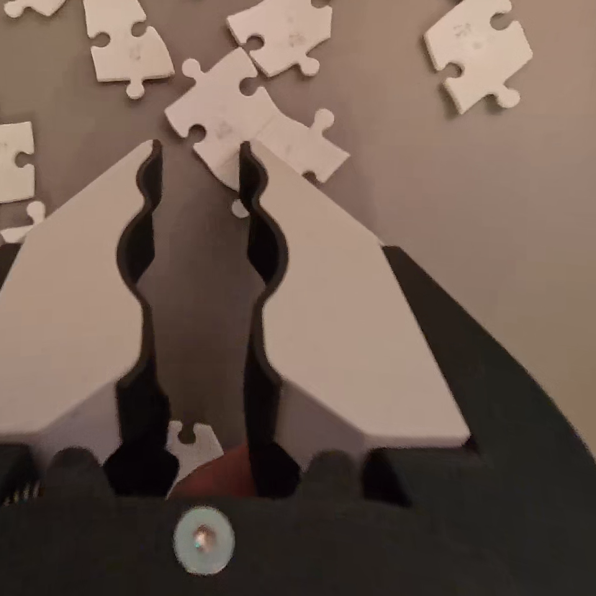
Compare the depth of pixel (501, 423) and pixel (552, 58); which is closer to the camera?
pixel (501, 423)
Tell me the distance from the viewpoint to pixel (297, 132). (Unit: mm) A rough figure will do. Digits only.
149
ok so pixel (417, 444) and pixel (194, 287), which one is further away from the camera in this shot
pixel (194, 287)
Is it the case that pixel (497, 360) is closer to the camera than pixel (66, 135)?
Yes.
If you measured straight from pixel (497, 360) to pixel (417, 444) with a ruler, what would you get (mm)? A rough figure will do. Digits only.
21
